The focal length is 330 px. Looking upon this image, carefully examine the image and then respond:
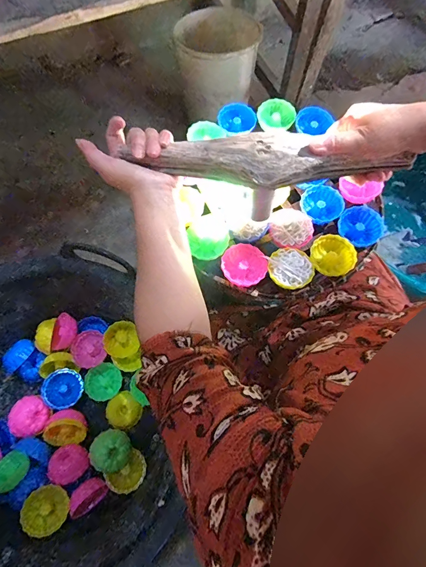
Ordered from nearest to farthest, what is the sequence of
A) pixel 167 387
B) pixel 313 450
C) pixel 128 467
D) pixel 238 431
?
pixel 313 450, pixel 238 431, pixel 167 387, pixel 128 467

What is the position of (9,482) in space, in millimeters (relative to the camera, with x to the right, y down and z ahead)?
(-306, 299, 493)

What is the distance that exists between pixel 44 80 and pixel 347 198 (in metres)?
1.17

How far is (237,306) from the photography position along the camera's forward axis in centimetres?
63.0

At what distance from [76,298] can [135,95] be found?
3.233 ft

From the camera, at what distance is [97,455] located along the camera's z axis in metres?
0.48

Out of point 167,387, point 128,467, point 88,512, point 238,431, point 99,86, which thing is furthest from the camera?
point 99,86

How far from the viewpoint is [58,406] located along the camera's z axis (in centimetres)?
53.5

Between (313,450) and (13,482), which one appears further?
(13,482)

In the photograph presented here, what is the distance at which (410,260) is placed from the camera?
0.91 m

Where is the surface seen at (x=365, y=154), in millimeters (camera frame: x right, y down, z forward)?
(159, -134, 341)

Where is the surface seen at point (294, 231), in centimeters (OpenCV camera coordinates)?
(11.4, -7.3, 45.7)

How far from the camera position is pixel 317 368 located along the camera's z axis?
1.025 feet

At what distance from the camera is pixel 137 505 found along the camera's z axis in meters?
0.47

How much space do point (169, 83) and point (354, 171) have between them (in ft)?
3.52

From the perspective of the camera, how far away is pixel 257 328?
0.61 m

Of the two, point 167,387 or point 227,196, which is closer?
point 167,387

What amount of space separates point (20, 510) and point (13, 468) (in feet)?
0.24

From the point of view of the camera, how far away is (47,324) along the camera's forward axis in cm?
54.0

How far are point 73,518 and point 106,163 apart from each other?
47.9cm

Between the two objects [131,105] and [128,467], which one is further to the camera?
[131,105]

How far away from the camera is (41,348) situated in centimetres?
54.0

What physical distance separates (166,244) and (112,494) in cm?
39.0
